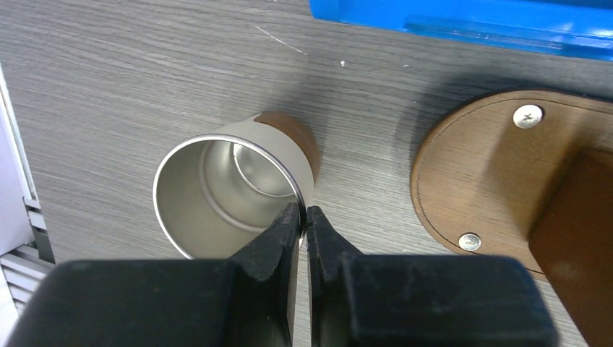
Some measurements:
| required lateral move for the blue bin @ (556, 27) | right |
| gripper advance to level with the blue bin | 0.03 m |
